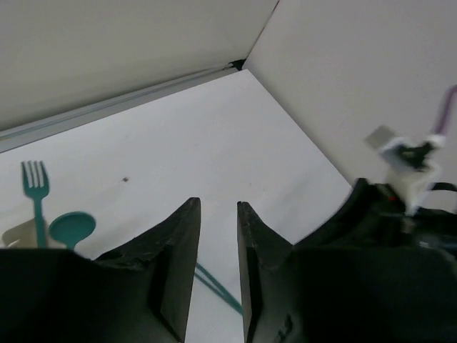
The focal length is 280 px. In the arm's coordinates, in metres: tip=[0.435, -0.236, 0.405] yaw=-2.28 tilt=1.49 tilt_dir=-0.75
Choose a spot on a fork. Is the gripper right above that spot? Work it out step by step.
Fork: at (36, 181)
Spot straight below the gripper: (129, 308)
Error right in the picture ≈ -0.134 m
Error up in the picture ≈ 0.080 m
Picture right, in the arm's axes = (cos(yaw), sin(yaw)) = (cos(-2.28), sin(-2.28)) = (-0.651, -0.759)
Picture up, in the arm's axes = (-sin(yaw), cos(yaw)) = (0.759, -0.651)
Move = error right × picture right + error up × picture up = -0.134 × (-0.651, -0.759) + 0.080 × (0.759, -0.651) = (0.148, 0.050) m
New position = tip + move = (0.435, -0.236) + (0.148, 0.050) = (0.583, -0.186) m
Length of the move = √(0.148² + 0.050²) = 0.156 m
Lined up (within 0.02 m)? 0.156 ≥ 0.02, so no
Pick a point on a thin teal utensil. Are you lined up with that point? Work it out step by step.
Thin teal utensil: at (73, 226)
Spot straight below the gripper: (129, 308)
Error right in the picture ≈ -0.086 m
Error up in the picture ≈ 0.039 m
Picture right, in the arm's axes = (cos(yaw), sin(yaw)) = (cos(-2.28), sin(-2.28)) = (-0.651, -0.759)
Picture up, in the arm's axes = (-sin(yaw), cos(yaw)) = (0.759, -0.651)
Move = error right × picture right + error up × picture up = -0.086 × (-0.651, -0.759) + 0.039 × (0.759, -0.651) = (0.086, 0.040) m
New position = tip + move = (0.435, -0.236) + (0.086, 0.040) = (0.521, -0.196) m
Length of the move = √(0.086² + 0.040²) = 0.095 m
Lined up (within 0.02 m)? 0.095 ≥ 0.02, so no
